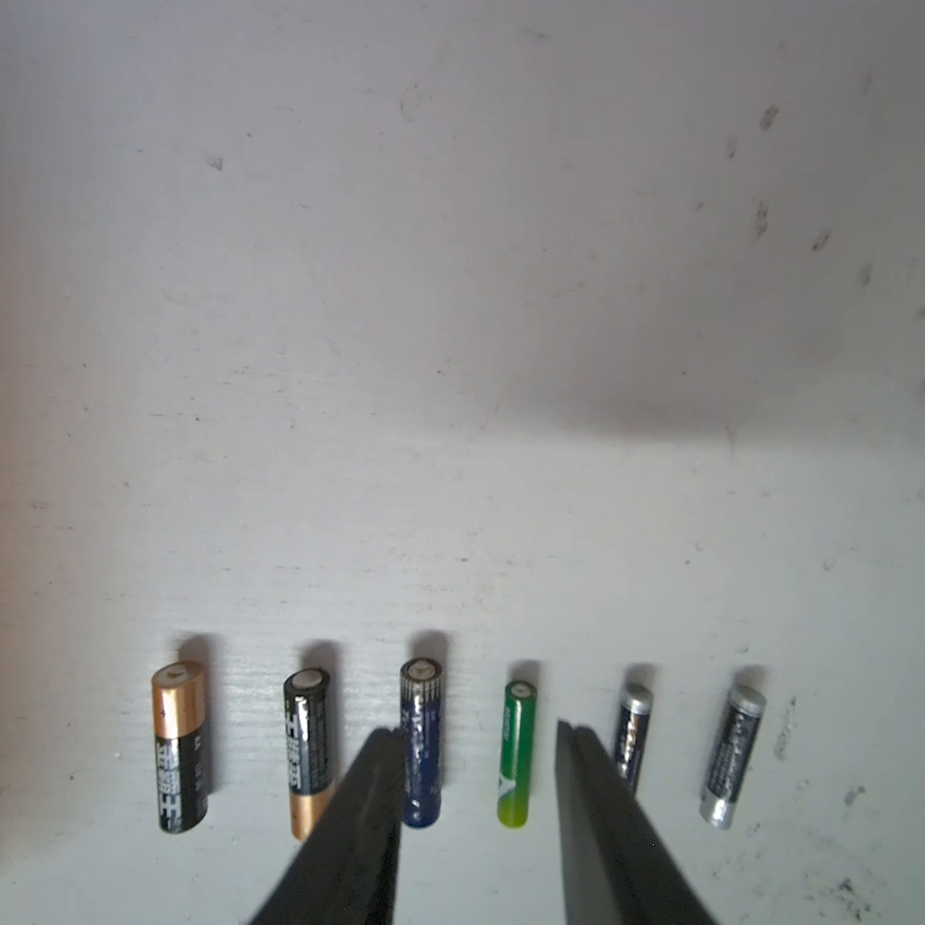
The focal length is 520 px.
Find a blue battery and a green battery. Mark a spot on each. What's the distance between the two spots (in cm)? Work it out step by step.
Blue battery: pixel (422, 754), depth: about 15.8 cm
Green battery: pixel (515, 754), depth: about 16.1 cm
Offset across the image: about 2.8 cm
Depth offset = 16.1 - 15.8 = 0.3 cm
Straight-line distance = sqrt(offset across the image^2 + depth offset^2) = sqrt(2.8^2 + 0.3^2) = 2.8 cm
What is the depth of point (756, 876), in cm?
17.8
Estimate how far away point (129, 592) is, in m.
0.163
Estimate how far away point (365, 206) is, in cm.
14.4
